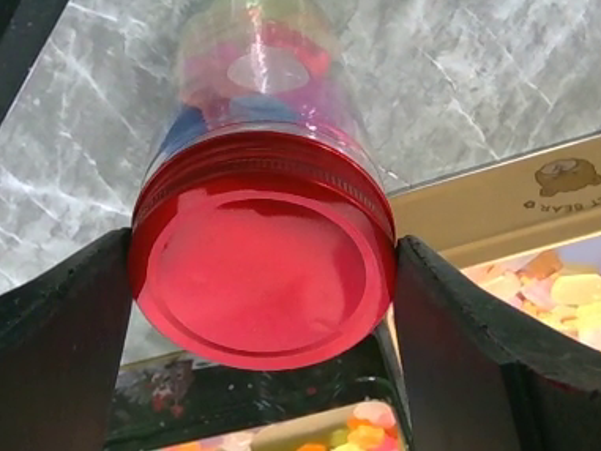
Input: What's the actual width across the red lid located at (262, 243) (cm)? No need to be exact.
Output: Somewhere near 6 cm.
